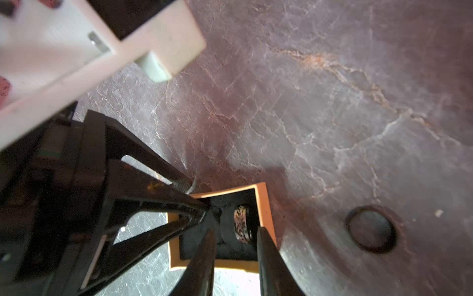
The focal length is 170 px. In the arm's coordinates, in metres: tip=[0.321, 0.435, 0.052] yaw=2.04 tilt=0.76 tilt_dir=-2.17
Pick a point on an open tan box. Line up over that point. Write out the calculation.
Open tan box: pixel (266, 205)
Where the gripper would land: (241, 233)
Gap right in the image ≈ 0.014 m
Gap up in the image ≈ 0.016 m
Image right, in the arm's axes = (cos(yaw), sin(yaw)) = (cos(2.04), sin(2.04)) = (-0.452, 0.892)
Image up, in the arm's axes = (-sin(yaw), cos(yaw)) = (-0.892, -0.452)
Move = gap right · image right + gap up · image up = 0.014 · (-0.452, 0.892) + 0.016 · (-0.892, -0.452) = (-0.021, 0.005) m
Goal = tip + move = (0.321, 0.435) + (-0.021, 0.005) = (0.300, 0.440) m
Distance to move = √((-0.021)² + 0.005²) = 0.022 m
Already lined up (within 0.02 m)? 0.022 ≥ 0.02, so no
